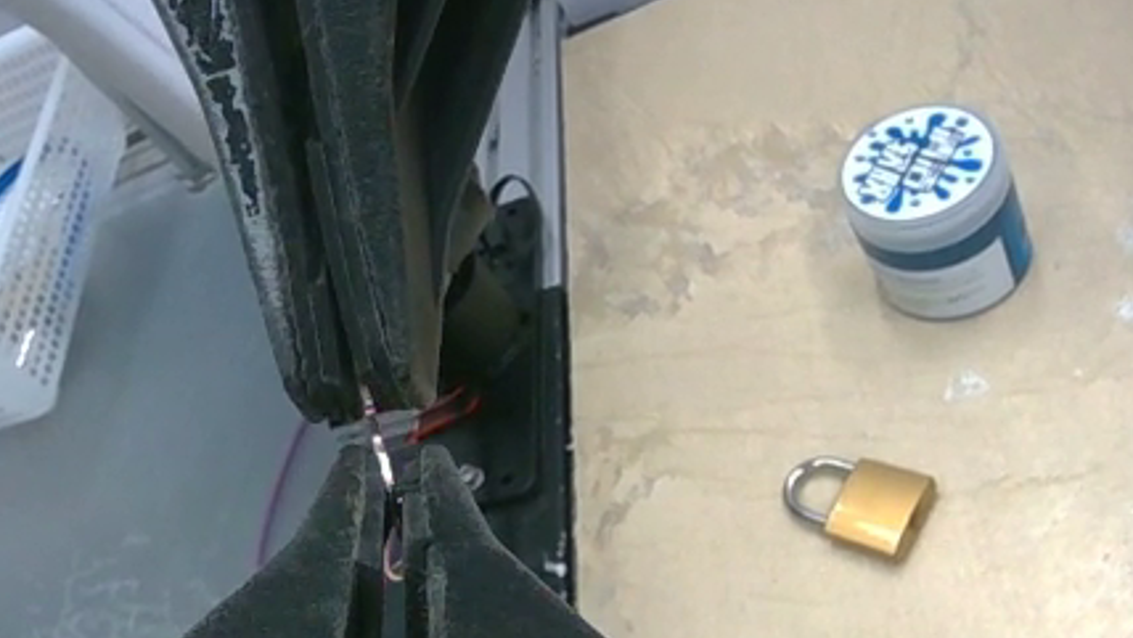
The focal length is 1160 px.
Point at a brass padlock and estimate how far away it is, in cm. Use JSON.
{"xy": [880, 506], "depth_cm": 45.4}
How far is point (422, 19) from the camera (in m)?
0.15
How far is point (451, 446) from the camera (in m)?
0.60
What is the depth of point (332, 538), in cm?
10.7
